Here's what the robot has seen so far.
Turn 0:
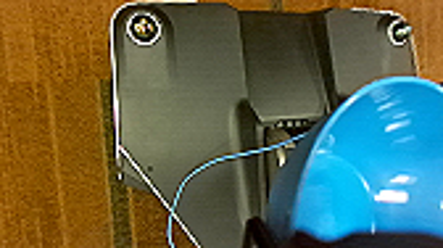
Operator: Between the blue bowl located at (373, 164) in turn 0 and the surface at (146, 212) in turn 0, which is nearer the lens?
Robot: The blue bowl located at (373, 164) in turn 0.
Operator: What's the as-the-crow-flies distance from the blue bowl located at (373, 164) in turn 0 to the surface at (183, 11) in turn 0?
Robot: ~0.391 m.
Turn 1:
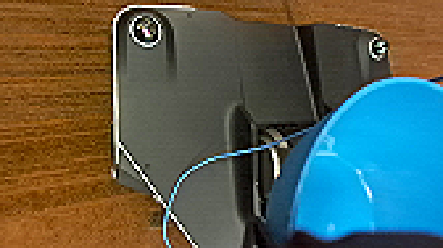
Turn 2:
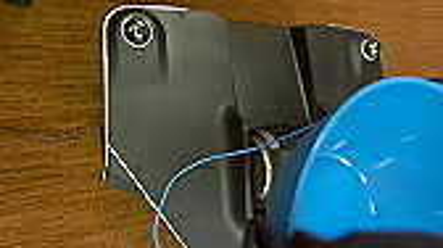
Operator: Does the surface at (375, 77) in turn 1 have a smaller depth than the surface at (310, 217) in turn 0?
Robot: No.
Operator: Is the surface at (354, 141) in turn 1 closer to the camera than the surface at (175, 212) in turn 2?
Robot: Yes.
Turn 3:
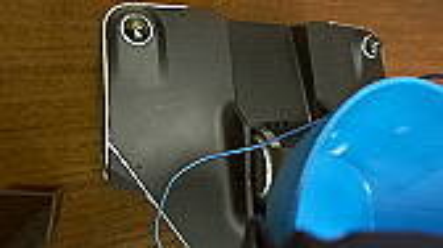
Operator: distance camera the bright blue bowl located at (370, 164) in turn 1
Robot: ~0.176 m.
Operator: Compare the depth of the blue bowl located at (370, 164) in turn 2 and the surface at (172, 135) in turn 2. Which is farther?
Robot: The surface at (172, 135) in turn 2.
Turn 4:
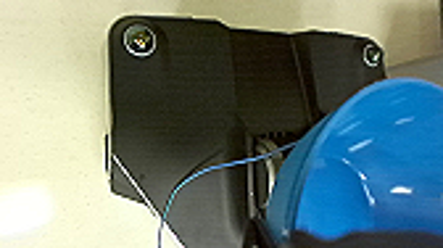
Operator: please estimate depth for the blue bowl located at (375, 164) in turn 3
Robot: ~0.188 m.
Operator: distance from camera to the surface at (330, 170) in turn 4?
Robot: ~0.180 m.
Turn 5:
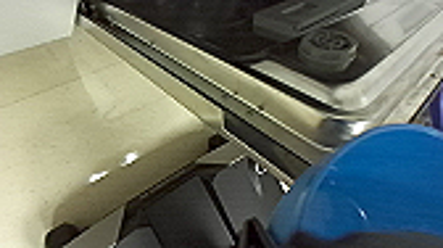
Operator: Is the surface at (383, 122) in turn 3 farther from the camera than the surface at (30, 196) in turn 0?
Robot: No.
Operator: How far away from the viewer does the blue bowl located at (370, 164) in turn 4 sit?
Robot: ~0.179 m.
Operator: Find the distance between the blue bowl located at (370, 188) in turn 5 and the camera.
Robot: ~0.157 m.
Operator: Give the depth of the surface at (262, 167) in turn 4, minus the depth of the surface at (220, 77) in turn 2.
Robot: -0.079 m.
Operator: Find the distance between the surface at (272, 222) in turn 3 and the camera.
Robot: ~0.143 m.
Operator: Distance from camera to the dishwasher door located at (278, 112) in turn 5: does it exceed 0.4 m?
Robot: No.
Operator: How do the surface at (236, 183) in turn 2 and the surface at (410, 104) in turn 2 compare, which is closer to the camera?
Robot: The surface at (410, 104) in turn 2.
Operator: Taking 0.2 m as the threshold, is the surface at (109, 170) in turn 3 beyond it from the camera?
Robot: Yes.
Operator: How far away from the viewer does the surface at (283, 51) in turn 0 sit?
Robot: ~0.499 m.
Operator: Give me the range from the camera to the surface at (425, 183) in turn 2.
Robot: ~0.168 m.
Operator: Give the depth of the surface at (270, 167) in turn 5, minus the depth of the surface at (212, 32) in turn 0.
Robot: -0.187 m.
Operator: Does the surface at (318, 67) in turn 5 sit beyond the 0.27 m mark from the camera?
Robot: No.
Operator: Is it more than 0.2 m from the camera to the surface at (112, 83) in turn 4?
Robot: Yes.
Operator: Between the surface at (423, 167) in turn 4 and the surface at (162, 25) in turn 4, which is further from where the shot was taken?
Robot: The surface at (162, 25) in turn 4.
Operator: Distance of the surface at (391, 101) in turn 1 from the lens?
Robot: ~0.141 m.
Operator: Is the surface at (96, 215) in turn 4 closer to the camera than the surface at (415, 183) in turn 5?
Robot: No.
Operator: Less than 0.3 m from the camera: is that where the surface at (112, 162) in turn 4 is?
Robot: No.
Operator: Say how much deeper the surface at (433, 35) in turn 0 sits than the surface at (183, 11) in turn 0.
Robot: ~0.528 m.
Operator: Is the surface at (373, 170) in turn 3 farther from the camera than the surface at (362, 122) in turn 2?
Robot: Yes.
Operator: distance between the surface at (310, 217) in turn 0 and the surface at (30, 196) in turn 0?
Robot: ~0.725 m.
